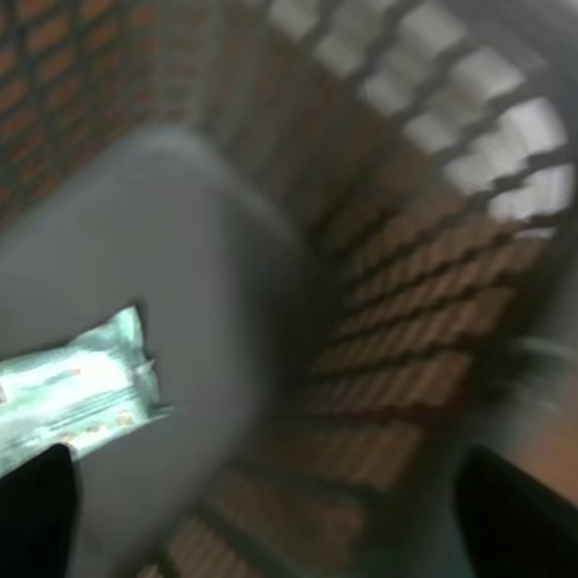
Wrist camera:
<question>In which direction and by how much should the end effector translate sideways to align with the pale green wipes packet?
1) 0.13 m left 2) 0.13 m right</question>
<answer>1)</answer>
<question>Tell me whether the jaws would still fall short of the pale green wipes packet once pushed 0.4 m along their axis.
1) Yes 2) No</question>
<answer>2)</answer>
